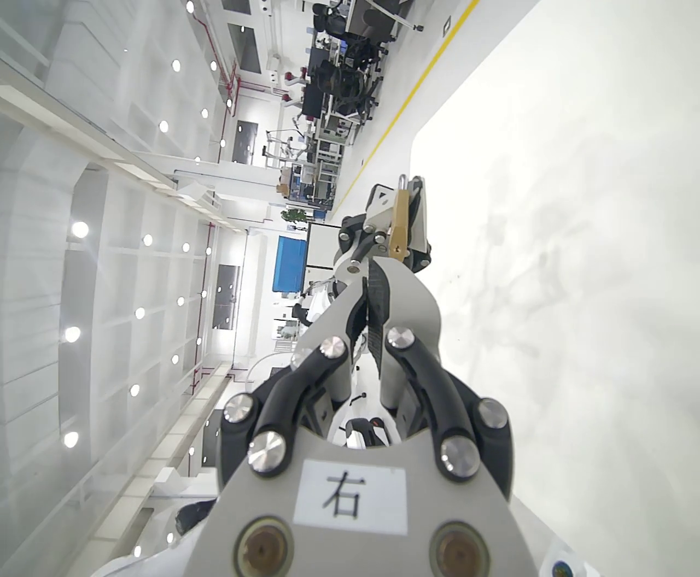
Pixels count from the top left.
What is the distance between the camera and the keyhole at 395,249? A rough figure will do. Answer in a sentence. Seen from the camera, the keyhole at 395,249 lies at a depth of 0.2 m.
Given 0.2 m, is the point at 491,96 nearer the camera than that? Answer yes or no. No.
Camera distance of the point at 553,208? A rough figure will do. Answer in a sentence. The depth of the point at 553,208 is 0.3 m.
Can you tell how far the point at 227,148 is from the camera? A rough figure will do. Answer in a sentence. Relative to the camera, the point at 227,148 sits at a depth of 6.7 m.
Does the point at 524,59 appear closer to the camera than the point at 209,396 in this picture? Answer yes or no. Yes.
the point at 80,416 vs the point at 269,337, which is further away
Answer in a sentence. Comparing how far the point at 80,416 and the point at 269,337 are from the camera, the farther is the point at 269,337.
